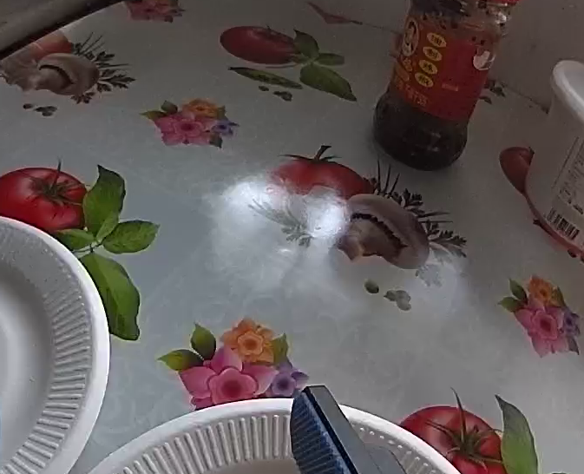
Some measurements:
Looking at this photo, is the surface at (285,455) or the surface at (365,364) farther from where the picture was taken?
surface at (365,364)

So how far is the surface at (365,364) from the surface at (88,247)? (Unit: inches) Just the number.
5.7

From where this photo was taken, how far away is the surface at (107,105)? (Unit: inches) Just the number.
13.1

is the surface at (346,339) more distant from the lens than the surface at (404,230)
No.

Measure the surface at (107,105) to the surface at (285,455), straight line. (Unit: inches) Just the number.
9.9

